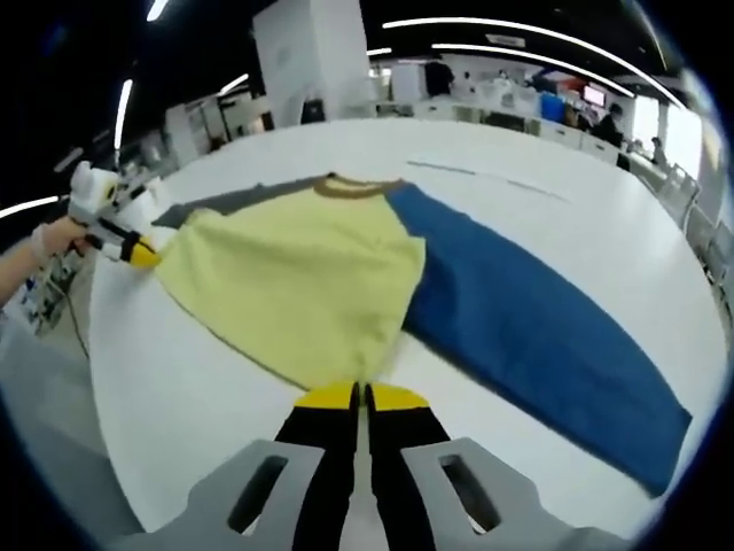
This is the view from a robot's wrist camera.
Q1. Find the distance between the surface at (497, 332) and the camera. Use a full sentence.
A1. The distance between the lens and the surface at (497, 332) is 13.3cm.

Q2. how far the surface at (494, 239) from the surface at (497, 332)
Use a full sentence.
A2. The distance separating the surface at (494, 239) and the surface at (497, 332) is roughly 10.6cm.

Q3. Estimate the distance from the camera to the surface at (399, 209). Tell me briefly.
A3. The surface at (399, 209) is at a depth of 25.7cm.

Q4. Which of these is closer to the viewer: the surface at (494, 239) or the surface at (380, 94)? Use a full sentence.
A4. Of the surface at (494, 239) and the surface at (380, 94), nearest the camera position is the surface at (494, 239).

Q5. What's the distance to the surface at (543, 361) from the camera position? Use a full sentence.
A5. Seen from the camera, the surface at (543, 361) lies at a depth of 11.2cm.

Q6. Any idea how far the surface at (380, 94) is from the surface at (543, 361)? Use a full sentence.
A6. The real-world distance between the surface at (380, 94) and the surface at (543, 361) is approximately 273.1cm.

